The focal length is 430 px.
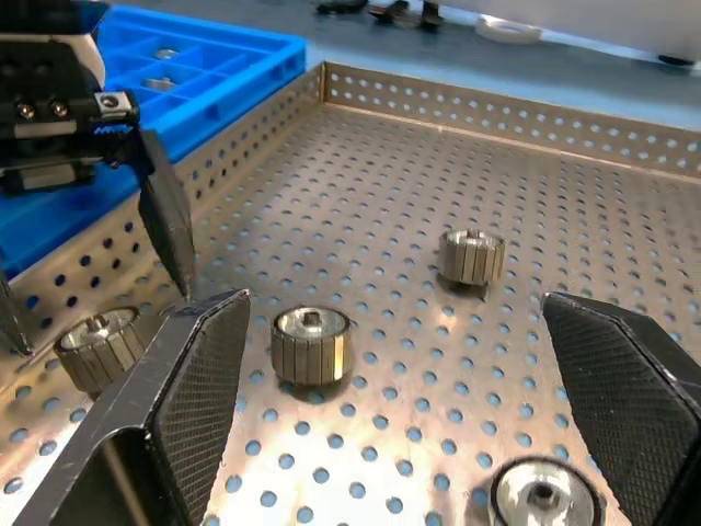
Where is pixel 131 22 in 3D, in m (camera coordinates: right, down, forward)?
(-0.224, -0.254, 0.440)

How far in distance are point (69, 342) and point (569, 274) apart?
27.6 cm

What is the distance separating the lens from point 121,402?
0.060m

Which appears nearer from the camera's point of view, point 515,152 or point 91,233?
point 91,233

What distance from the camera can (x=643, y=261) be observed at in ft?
0.941

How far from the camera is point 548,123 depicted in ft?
1.296

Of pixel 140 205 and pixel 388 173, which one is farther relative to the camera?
pixel 388 173

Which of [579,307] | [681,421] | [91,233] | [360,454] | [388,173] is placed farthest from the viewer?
[388,173]

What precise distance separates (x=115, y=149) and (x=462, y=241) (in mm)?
183

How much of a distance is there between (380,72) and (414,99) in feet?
0.137

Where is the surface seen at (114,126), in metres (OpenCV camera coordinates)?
(-0.101, -0.061, 0.184)

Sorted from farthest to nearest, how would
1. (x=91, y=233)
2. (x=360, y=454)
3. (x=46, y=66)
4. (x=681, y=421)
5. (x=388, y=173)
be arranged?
(x=388, y=173) > (x=91, y=233) > (x=360, y=454) > (x=46, y=66) > (x=681, y=421)

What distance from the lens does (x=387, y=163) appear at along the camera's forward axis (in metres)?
0.360

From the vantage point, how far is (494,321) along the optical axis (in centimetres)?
24.0

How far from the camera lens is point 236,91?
1.035 ft

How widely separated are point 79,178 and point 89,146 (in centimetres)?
1.4

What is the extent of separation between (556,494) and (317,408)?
9.9cm

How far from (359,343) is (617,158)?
0.322 meters

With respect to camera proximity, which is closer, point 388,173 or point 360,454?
point 360,454

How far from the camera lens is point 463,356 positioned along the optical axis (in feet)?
0.725

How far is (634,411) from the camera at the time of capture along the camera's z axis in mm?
70

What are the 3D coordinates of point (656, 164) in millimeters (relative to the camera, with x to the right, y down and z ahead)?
(275, -92, 382)

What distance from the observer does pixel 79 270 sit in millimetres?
212
